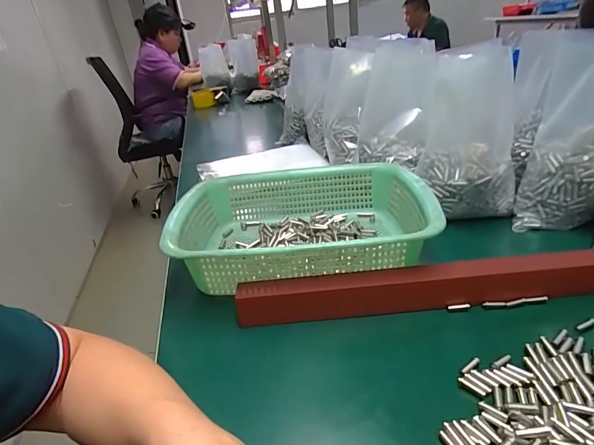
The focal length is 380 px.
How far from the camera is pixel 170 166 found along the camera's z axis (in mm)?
2490

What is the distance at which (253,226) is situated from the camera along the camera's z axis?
54.8 cm

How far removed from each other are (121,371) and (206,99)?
1.35 m

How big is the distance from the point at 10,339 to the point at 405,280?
0.32 m

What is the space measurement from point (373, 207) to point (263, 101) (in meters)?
1.07

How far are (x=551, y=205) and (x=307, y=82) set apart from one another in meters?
0.58

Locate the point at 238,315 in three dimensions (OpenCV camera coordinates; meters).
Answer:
(-0.058, 0.093, 0.376)

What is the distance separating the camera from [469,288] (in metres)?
0.37

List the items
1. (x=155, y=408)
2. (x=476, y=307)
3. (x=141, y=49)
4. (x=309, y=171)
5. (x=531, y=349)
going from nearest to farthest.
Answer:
(x=155, y=408), (x=531, y=349), (x=476, y=307), (x=309, y=171), (x=141, y=49)

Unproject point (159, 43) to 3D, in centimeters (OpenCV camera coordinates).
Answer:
(-76.6, -100.3, 211.4)

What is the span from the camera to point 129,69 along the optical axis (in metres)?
2.33

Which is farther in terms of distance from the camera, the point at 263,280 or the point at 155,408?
the point at 263,280

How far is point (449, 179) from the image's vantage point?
0.49 m

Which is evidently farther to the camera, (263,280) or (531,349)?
(263,280)

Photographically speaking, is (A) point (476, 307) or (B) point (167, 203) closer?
(A) point (476, 307)

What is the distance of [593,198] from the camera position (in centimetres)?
44.5

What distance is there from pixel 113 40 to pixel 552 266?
9.094 ft

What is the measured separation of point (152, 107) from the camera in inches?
87.91

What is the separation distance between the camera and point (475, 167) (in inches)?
19.38

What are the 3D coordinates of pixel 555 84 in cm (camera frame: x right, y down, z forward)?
(32.1, -17.2, 46.6)

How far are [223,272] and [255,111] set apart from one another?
1.22 meters

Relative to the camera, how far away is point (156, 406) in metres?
0.24

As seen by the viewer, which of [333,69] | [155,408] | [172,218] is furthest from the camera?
[333,69]
